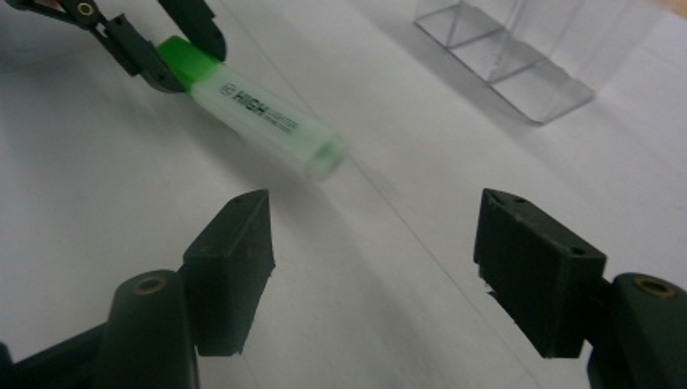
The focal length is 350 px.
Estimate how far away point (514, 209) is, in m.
0.084
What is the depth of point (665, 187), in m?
0.190
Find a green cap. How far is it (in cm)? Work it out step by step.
Pixel: (192, 64)
Opposite edges: (172, 69), (200, 49)
Size in pixels = √((200 − 172)² + (69 − 49)²) = 34 px
Physical size ≈ 1.7 cm
Depth = focal length × physical size ÷ size in pixels = 350 × 1.7 ÷ 34 = 17.5 cm
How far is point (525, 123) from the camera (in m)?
0.213
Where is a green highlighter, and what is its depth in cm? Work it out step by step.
Pixel: (273, 125)
Opposite edges: (235, 129), (260, 87)
Size in pixels = √((260 − 235)² + (129 − 87)²) = 49 px
Physical size ≈ 2.2 cm
Depth = focal length × physical size ÷ size in pixels = 350 × 2.2 ÷ 49 = 15.7 cm
